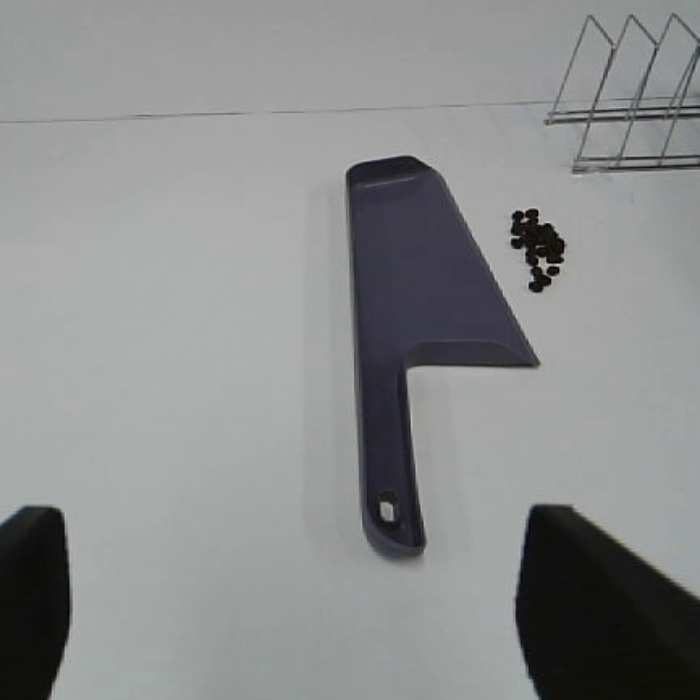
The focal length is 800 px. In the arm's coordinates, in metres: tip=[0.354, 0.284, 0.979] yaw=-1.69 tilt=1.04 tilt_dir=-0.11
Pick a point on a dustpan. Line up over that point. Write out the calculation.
Dustpan: at (421, 307)
Spot straight below the gripper: below the image
Gap right in the image ~ 0.084 m
Gap up in the image ~ 0.285 m
Image right, in the arm's axes = (cos(yaw), sin(yaw)) = (cos(-1.69), sin(-1.69)) = (-0.119, -0.993)
Image up, in the arm's axes = (-sin(yaw), cos(yaw)) = (0.993, -0.119)
Move = gap right * image right + gap up * image up = 0.084 * (-0.119, -0.993) + 0.285 * (0.993, -0.119) = (0.273, -0.117) m
New position = tip + move = (0.354, 0.284) + (0.273, -0.117) = (0.627, 0.167) m
Distance to move = sqrt(0.273**2 + (-0.117)**2) = 0.297 m
Lined up before the move (within 0.02 m)? 0.297 >= 0.02, so no
